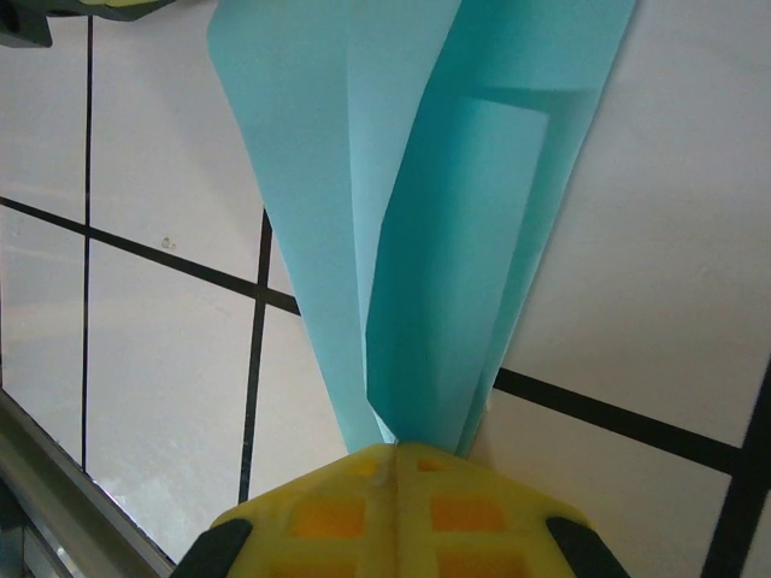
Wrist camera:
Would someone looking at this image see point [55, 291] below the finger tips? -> nope
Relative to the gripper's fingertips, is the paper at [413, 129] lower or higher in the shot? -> higher
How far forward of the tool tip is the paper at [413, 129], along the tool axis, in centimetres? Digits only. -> 2.0
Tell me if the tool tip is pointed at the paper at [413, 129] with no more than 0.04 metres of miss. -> nope
